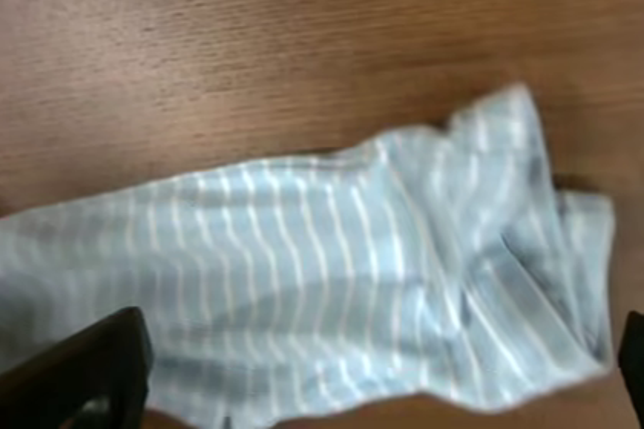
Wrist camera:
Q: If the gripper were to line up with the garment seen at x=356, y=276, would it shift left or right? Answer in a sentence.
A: Measured against the claw, the garment lies left.
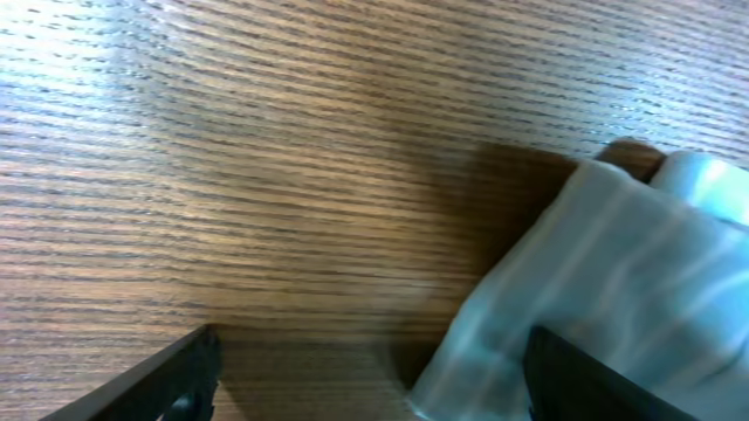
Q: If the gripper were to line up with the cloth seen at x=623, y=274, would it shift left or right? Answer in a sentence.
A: Measured against the claw, the cloth seen at x=623, y=274 lies right.
